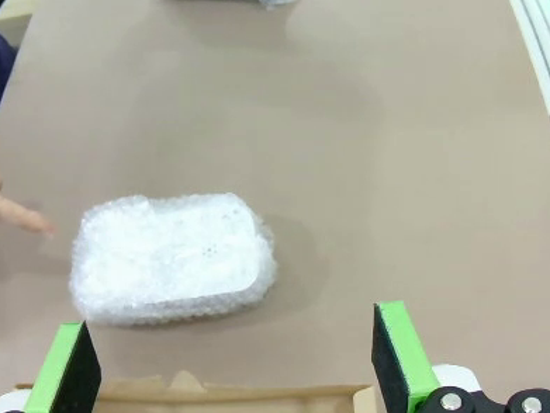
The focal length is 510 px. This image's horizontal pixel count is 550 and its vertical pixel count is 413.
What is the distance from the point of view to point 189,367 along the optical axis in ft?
1.30

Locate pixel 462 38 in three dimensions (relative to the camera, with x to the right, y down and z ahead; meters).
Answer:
(0.210, -0.182, 0.520)

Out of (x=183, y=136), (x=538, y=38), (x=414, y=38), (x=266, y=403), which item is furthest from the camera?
(x=538, y=38)

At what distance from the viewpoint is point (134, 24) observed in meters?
0.55

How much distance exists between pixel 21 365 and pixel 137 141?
0.24m

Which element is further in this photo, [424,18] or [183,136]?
[424,18]

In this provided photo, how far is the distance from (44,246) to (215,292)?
19.1 cm

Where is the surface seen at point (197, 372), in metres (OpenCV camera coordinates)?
(-0.060, 0.135, 0.395)

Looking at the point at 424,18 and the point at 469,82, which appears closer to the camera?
the point at 469,82

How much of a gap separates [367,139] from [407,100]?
0.206 feet

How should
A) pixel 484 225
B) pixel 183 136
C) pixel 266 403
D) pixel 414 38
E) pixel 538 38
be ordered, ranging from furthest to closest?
pixel 538 38 > pixel 414 38 > pixel 183 136 > pixel 484 225 > pixel 266 403

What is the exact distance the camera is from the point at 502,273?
416mm

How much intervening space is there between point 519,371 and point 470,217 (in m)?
0.14

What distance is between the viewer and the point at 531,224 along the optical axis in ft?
1.42

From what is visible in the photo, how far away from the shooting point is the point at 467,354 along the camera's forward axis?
15.35 inches

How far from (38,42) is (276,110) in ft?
1.02

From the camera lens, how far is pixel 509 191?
0.45 m

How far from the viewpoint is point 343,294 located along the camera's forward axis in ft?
1.36

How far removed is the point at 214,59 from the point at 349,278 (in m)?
0.27

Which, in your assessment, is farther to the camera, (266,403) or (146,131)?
(146,131)

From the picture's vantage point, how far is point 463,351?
0.39 meters

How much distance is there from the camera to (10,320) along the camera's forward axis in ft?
1.36

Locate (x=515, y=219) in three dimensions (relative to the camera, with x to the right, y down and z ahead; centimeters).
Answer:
(22.1, 1.4, 43.5)
